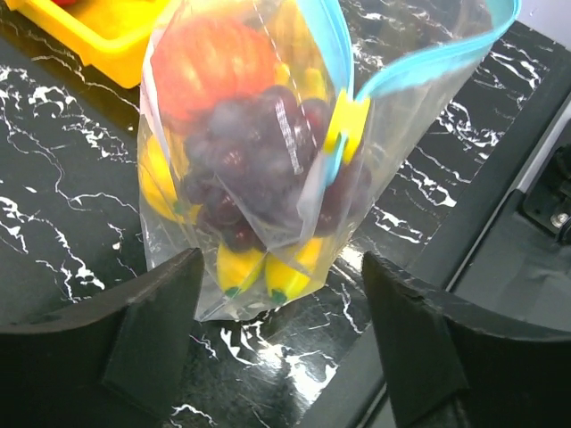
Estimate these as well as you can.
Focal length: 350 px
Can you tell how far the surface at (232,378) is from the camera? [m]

0.249 m

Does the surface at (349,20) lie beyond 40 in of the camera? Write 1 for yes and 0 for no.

0

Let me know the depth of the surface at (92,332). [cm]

6.5 cm

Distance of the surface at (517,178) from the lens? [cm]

37.7 cm

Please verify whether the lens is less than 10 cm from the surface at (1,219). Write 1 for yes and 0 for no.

0

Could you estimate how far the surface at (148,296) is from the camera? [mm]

94 mm

